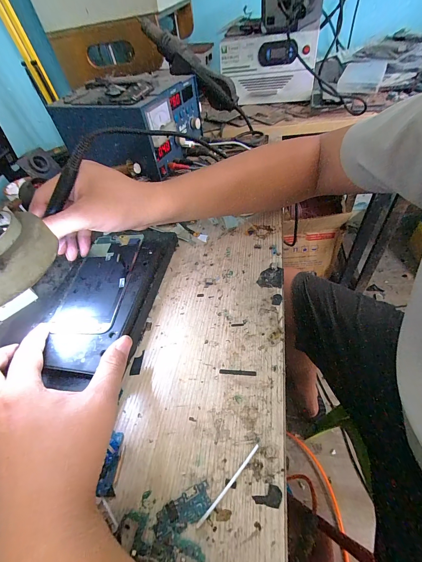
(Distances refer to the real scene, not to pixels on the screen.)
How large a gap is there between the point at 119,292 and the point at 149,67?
2.039 ft

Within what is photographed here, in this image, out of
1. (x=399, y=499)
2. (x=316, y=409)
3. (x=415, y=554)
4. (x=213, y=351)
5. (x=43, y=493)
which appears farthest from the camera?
(x=316, y=409)

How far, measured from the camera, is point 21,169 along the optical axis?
1.653 feet

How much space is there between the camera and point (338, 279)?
111.7 centimetres

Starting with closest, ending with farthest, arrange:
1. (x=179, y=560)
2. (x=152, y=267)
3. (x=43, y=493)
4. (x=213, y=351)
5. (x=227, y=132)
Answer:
(x=43, y=493)
(x=179, y=560)
(x=213, y=351)
(x=152, y=267)
(x=227, y=132)

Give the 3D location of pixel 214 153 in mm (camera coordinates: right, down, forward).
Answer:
(8, -263, 536)

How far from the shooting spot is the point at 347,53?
0.823 m

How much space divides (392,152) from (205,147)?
34.3 centimetres

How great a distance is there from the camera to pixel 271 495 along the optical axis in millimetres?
197

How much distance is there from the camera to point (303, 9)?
525mm

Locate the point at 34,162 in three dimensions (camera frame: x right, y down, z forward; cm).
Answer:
(-35.5, -23.8, 52.1)

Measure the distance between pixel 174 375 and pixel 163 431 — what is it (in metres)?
0.051

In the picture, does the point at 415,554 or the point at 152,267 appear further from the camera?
the point at 415,554

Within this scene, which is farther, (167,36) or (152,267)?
(167,36)

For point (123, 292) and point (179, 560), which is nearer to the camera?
point (179, 560)

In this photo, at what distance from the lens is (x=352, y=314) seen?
0.568 meters

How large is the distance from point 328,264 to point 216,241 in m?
0.855

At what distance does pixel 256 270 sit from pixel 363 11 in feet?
3.146

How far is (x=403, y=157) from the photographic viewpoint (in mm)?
267

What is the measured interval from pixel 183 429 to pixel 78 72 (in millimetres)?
866

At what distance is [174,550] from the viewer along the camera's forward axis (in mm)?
183

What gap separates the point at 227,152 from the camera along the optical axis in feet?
1.778

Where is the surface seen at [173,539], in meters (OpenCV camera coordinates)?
(-0.027, 0.187, 0.187)
